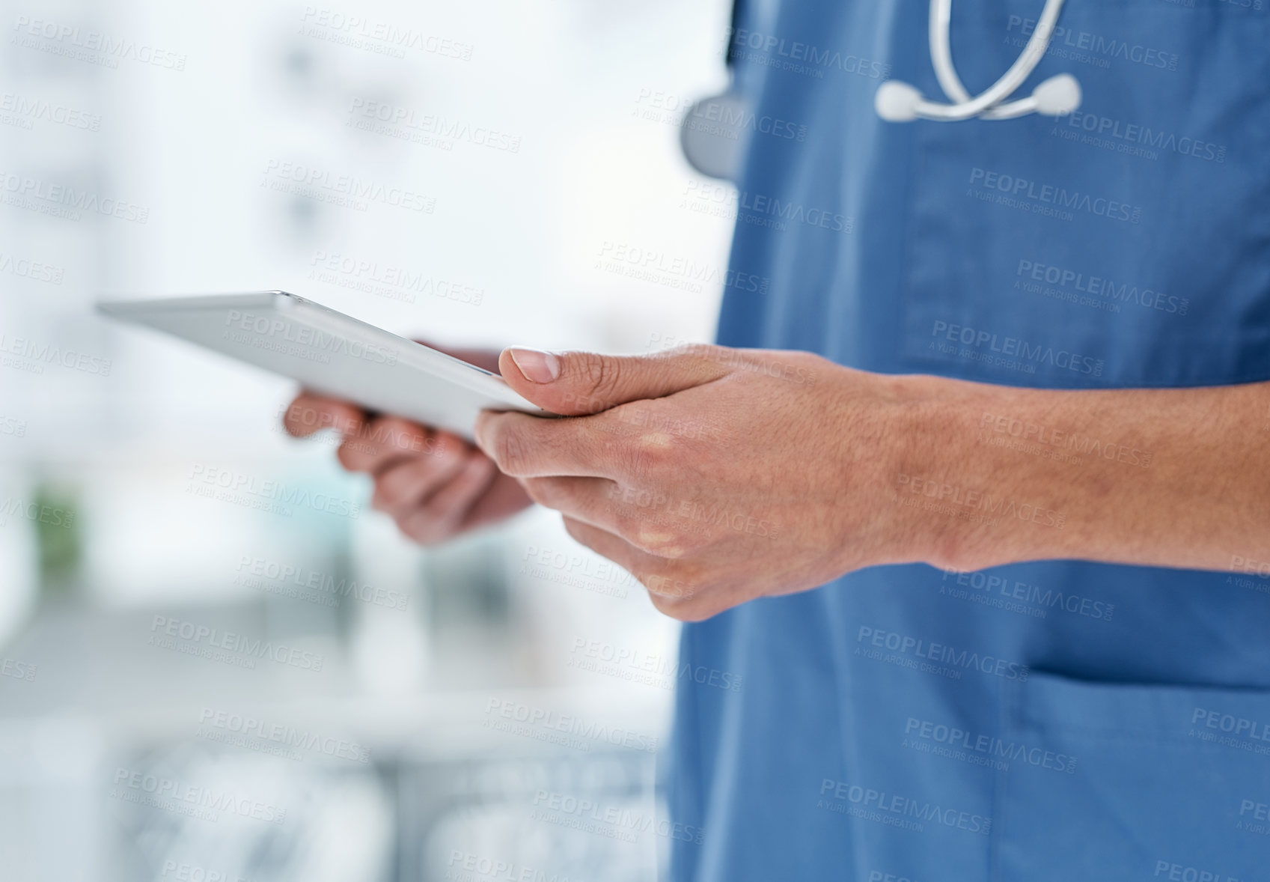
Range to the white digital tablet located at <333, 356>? Somewhere near 41.4 cm.
